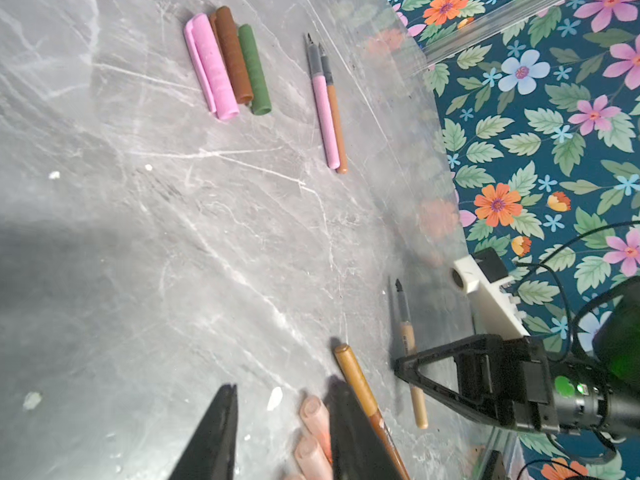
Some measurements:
If the brown cap seen at (347, 360) were turned to face away from the pink cap seen at (198, 32), which way would it face in the image, right or left?
right
Which side of the brown cap seen at (347, 360), left or right in the camera view, faces away from the pink cap seen at (198, 32)?
right
Reading the image from its top edge downward, does the brown cap seen at (347, 360) come before the pink cap seen at (198, 32)?
no
